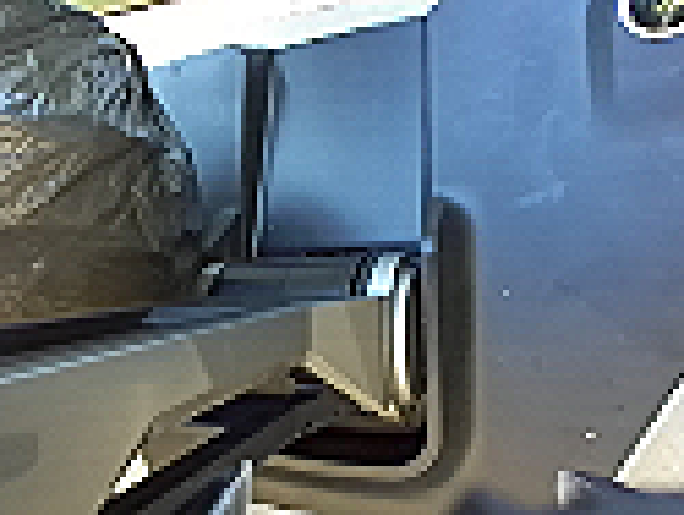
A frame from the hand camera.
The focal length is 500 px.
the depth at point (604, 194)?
39.2 centimetres

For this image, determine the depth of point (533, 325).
39.7 centimetres

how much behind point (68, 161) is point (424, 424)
9.8 centimetres

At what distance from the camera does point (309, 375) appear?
27.7 centimetres

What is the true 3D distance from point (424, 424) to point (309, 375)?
13.9 centimetres

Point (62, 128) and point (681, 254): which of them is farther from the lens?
point (681, 254)

